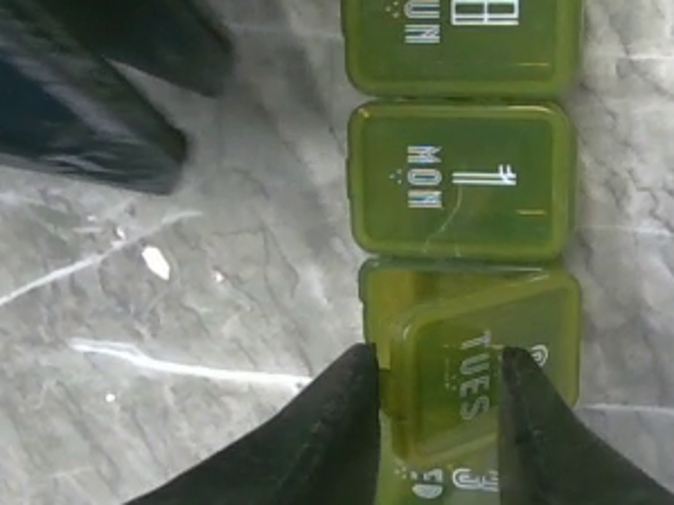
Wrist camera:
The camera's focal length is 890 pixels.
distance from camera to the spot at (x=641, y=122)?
6.6in
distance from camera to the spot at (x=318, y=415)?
4.3in
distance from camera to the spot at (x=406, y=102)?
6.2in
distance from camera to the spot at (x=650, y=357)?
7.0in
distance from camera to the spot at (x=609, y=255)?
7.0in
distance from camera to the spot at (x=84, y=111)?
4.9in
